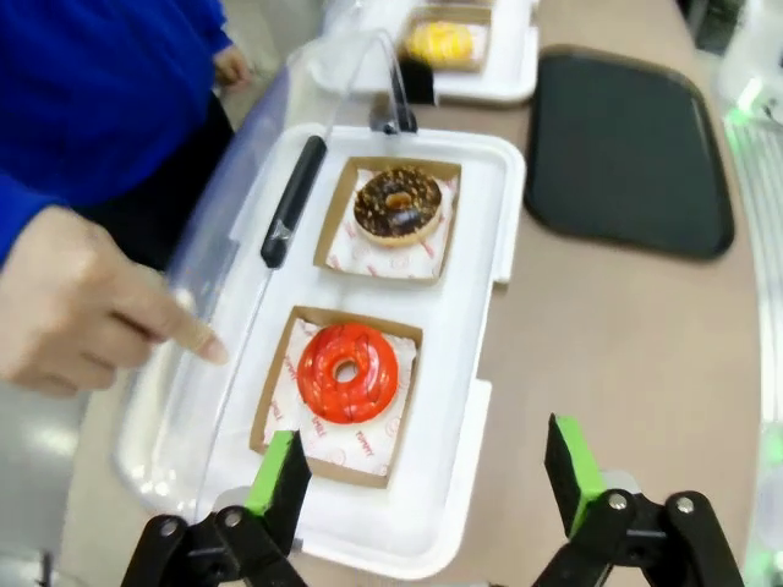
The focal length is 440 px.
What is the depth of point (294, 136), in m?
0.31
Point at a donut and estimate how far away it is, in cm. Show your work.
Pixel: (357, 400)
Opposite edges: (296, 373), (398, 373)
Size in pixels = 398 - 296 = 102 px
True size ~ 9.0 cm
Distance = focal length * true size / size in pixels = 440 * 9.0 / 102 = 38.8 cm
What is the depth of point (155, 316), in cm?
21.1
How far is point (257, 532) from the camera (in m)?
0.09
